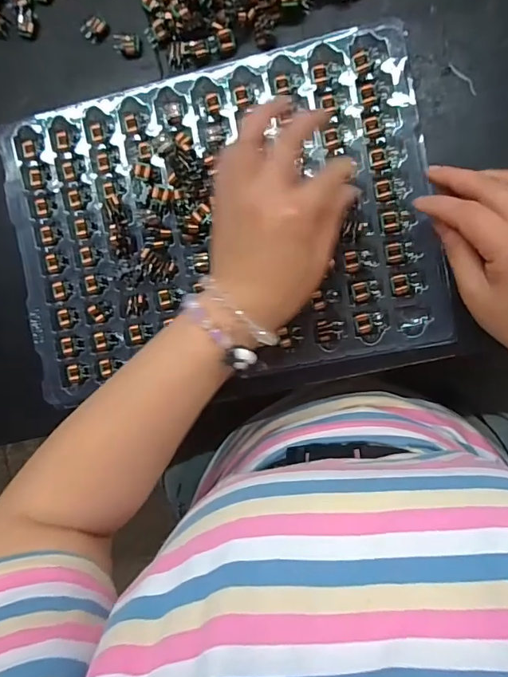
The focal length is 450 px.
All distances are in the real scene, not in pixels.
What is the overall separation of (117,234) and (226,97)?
137mm

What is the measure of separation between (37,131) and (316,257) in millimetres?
268

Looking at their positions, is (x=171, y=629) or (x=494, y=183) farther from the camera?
(x=494, y=183)

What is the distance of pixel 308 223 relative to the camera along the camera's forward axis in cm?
26.5

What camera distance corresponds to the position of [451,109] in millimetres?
331

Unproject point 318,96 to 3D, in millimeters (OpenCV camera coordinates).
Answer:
(50, -182, 340)

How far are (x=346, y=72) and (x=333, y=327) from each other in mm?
188

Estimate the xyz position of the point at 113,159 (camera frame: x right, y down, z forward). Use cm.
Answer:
(-11.3, -14.5, 37.6)

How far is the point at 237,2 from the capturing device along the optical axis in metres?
0.349

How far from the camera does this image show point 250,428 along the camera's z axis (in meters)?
0.406

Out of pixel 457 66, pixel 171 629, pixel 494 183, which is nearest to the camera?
pixel 171 629

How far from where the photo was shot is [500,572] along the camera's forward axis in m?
0.168

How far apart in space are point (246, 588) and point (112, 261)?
285mm

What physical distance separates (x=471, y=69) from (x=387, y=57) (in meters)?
0.064

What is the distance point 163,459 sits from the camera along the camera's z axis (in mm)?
306

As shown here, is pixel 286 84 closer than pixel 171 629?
No

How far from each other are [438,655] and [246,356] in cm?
17.2

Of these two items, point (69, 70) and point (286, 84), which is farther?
point (69, 70)

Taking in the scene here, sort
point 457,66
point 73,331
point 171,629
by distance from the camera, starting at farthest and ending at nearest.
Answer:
point 73,331
point 457,66
point 171,629

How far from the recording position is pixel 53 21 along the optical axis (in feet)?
1.297

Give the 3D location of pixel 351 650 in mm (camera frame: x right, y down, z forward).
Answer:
(36, 115, 159)

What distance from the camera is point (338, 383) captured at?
0.485 metres

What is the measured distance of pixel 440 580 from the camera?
0.172 m
